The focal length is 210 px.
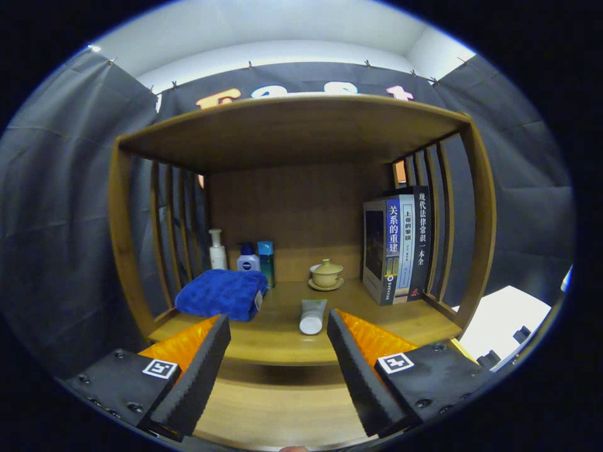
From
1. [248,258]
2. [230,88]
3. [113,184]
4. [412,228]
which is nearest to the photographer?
[113,184]

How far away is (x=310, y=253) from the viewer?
577mm

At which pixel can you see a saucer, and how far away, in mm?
(330, 289), 506 mm

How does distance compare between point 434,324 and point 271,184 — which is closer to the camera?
point 434,324

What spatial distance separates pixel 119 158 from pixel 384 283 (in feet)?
1.898

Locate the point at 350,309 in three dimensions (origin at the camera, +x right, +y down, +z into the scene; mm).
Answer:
(113, 207, 410)

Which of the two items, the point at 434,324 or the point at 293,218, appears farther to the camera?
the point at 293,218

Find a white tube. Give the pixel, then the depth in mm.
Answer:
(313,316), 321 mm

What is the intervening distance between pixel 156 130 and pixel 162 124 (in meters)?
0.018

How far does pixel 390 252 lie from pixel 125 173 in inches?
20.43

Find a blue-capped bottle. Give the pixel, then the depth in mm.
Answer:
(247,258), 515 mm

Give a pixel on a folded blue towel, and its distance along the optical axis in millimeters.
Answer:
[222,294], 367 millimeters

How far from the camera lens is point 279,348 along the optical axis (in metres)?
0.274

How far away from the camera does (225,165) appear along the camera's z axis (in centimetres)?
50.7

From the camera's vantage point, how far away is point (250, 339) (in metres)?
0.298

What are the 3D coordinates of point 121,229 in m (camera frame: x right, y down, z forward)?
(-0.279, 0.002, 0.231)

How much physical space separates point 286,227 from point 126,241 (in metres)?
0.408

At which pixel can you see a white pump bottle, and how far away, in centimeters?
(217, 250), 51.7 centimeters

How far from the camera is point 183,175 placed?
0.464 metres

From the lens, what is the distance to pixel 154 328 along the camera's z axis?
268 millimetres

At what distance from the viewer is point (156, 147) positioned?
0.998ft

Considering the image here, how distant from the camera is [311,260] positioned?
1.897ft
